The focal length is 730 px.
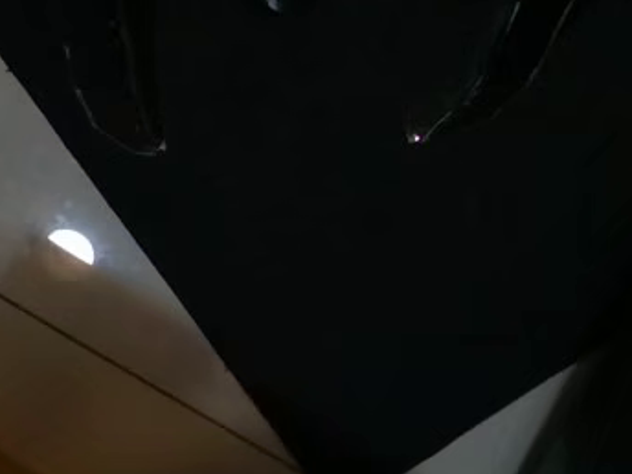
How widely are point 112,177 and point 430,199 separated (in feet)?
0.972

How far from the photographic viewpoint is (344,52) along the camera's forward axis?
642 mm

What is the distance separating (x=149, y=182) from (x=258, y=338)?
0.188 metres

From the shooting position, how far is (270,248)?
69.0cm

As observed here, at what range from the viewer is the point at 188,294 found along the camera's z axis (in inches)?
27.11

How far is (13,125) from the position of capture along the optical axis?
0.618 meters

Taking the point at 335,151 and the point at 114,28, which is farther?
the point at 335,151

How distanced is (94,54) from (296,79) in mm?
576

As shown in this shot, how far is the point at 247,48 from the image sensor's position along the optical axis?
2.066 ft

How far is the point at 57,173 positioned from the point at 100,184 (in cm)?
3.9

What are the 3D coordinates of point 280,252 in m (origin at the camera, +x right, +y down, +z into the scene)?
(-0.035, 0.015, 0.692)

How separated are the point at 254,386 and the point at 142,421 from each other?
11.8cm

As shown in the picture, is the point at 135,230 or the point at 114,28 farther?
the point at 135,230

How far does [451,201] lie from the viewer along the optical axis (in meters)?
0.701

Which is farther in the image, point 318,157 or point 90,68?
point 318,157

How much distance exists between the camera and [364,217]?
2.274 feet

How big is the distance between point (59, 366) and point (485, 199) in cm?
43.9

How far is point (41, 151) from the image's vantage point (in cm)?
62.8

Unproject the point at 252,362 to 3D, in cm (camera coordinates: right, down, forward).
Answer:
(-6.3, 12.6, 72.1)

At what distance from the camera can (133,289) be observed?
0.674 m

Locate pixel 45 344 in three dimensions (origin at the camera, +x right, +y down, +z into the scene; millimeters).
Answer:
(-260, 104, 671)
